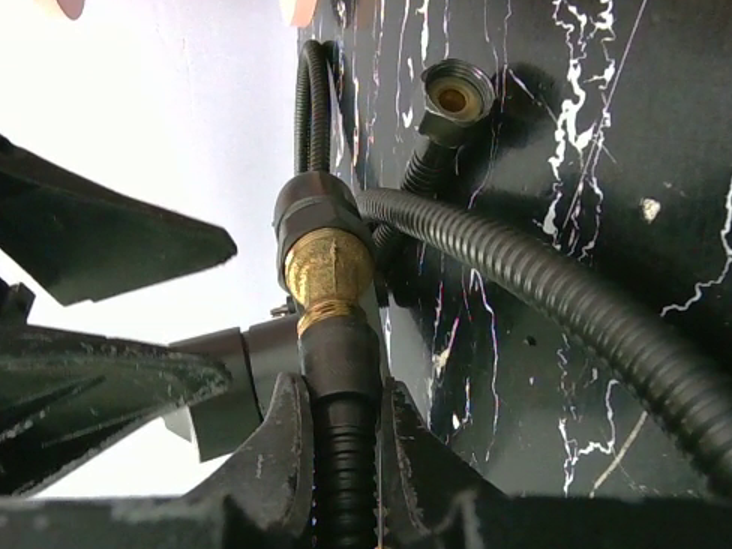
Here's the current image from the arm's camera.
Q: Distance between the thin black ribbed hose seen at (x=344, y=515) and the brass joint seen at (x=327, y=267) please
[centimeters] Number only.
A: 7.5
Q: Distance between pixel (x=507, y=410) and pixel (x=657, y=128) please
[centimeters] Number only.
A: 9.4
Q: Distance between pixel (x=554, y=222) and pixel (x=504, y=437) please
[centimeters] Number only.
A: 7.0
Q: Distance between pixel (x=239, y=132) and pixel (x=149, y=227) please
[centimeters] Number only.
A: 48.5
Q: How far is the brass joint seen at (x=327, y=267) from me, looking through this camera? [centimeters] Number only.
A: 16.4
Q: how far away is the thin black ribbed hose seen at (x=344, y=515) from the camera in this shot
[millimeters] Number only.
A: 106
